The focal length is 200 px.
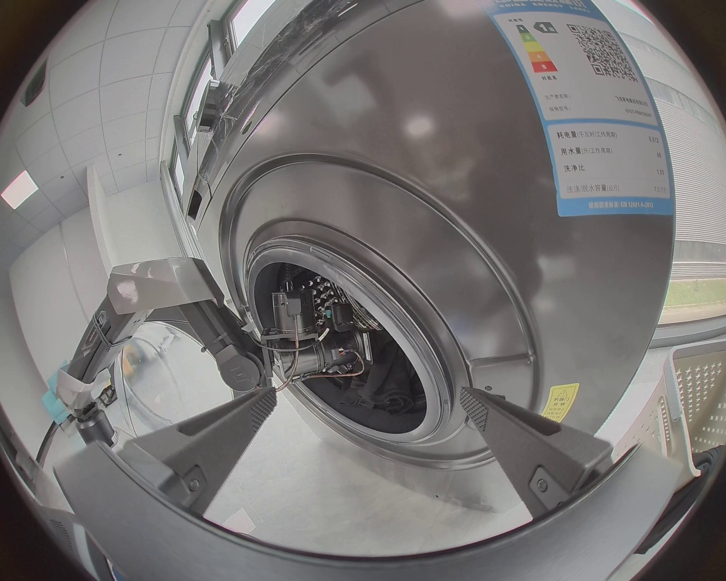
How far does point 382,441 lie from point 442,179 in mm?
358

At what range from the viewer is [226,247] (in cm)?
25.5

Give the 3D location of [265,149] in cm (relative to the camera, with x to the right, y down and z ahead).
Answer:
(-7.5, -10.8, 12.1)

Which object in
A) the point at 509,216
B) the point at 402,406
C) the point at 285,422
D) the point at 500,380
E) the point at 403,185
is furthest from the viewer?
the point at 285,422

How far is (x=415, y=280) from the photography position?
0.119 meters

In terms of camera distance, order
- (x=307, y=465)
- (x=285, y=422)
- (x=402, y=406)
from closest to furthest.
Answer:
(x=402, y=406)
(x=307, y=465)
(x=285, y=422)

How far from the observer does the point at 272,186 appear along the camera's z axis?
0.469ft

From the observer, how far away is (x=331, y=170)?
0.106m

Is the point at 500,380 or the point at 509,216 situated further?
the point at 500,380

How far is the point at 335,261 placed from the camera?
5.63 inches

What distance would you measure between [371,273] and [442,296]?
0.166 feet

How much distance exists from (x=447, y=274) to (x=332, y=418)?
0.374 m

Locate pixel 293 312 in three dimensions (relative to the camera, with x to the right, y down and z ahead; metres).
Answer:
(-0.088, 0.028, 0.241)

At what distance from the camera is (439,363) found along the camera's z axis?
135mm

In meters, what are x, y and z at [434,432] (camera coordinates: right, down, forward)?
(0.079, 0.158, 0.181)

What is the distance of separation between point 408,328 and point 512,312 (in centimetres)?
6.9

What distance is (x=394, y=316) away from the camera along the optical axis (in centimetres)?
13.7

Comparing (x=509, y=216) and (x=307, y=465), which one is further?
(x=307, y=465)

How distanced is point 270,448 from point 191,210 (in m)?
0.799

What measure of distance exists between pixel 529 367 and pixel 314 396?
1.174 feet

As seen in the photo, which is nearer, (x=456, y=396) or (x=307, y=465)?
(x=456, y=396)

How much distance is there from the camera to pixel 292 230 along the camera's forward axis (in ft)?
0.529

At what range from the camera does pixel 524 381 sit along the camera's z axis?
96 millimetres
